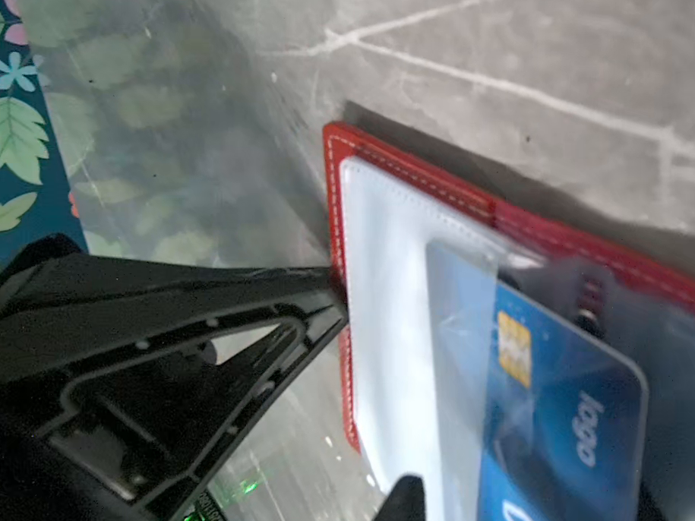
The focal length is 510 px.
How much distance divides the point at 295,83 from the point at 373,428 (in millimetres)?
98

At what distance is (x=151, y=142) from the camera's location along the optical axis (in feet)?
0.921

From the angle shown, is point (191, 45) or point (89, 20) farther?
point (89, 20)

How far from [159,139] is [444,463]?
203mm

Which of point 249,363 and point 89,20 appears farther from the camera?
point 89,20

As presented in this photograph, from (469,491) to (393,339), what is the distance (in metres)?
0.039

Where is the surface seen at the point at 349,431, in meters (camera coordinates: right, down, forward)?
(0.003, 0.054, 0.187)

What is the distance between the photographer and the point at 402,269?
0.405 ft

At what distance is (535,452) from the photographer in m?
0.090

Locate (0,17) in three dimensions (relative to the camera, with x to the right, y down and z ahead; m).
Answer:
(-0.298, -0.209, 0.560)

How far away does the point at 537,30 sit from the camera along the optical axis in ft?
0.255

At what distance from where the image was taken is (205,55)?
194 mm

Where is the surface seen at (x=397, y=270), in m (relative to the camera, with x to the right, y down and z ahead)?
(0.013, 0.002, 0.126)

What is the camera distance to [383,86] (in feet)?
0.383

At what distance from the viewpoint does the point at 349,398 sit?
0.180 metres

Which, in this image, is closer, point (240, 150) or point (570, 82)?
point (570, 82)

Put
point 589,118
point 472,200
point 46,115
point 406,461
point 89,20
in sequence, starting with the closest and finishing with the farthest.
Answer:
point 589,118
point 472,200
point 406,461
point 89,20
point 46,115

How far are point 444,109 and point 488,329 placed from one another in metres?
0.043

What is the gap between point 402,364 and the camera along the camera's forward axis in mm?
136

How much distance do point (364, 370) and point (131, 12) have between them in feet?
0.604

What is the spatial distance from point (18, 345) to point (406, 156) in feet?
0.336

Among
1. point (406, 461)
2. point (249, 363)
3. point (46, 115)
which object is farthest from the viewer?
point (46, 115)

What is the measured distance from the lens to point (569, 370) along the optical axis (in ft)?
0.261
